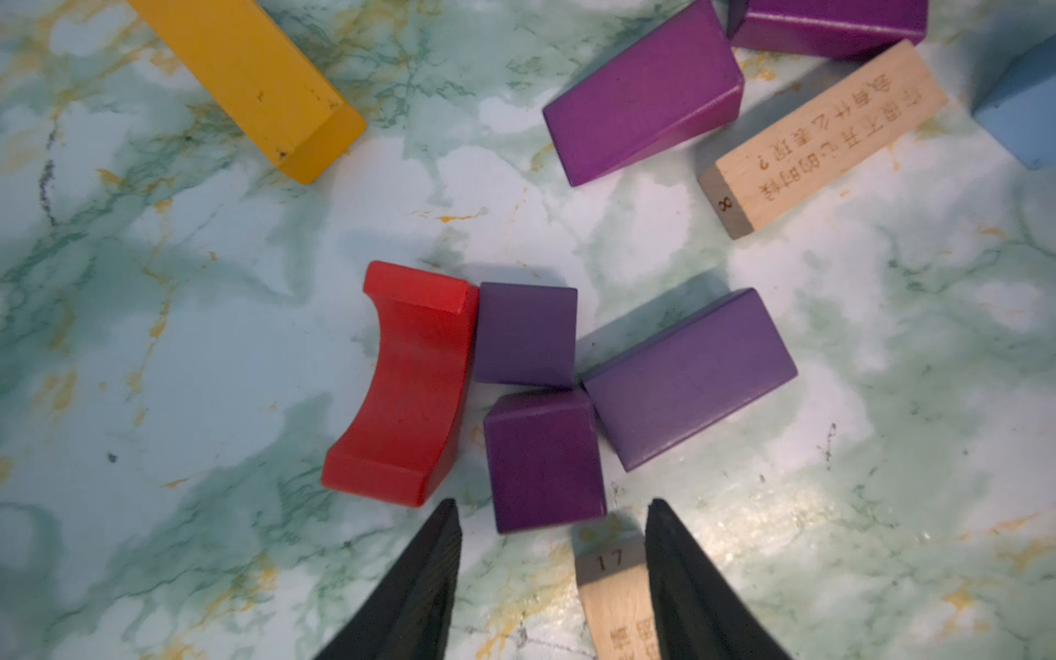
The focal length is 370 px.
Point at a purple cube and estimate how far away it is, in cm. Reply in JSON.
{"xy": [543, 457], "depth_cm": 9.9}
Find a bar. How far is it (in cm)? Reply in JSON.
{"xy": [686, 379], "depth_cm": 11.4}
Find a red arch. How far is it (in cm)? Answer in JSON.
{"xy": [406, 382], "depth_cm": 11.5}
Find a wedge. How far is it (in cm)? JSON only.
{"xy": [641, 97], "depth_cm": 11.9}
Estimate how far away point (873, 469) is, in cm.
12.7
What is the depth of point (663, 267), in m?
0.130
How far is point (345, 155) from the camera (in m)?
0.130
